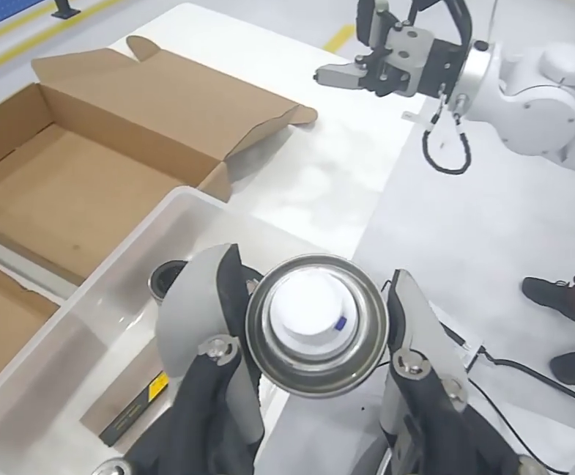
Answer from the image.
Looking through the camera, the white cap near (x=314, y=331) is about 10.0 cm away.
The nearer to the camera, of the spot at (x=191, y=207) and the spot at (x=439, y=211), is the spot at (x=191, y=207).
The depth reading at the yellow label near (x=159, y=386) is 35.3 cm.
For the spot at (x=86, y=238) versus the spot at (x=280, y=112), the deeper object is the spot at (x=280, y=112).
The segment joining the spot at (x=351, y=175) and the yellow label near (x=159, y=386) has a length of 40.7 cm.
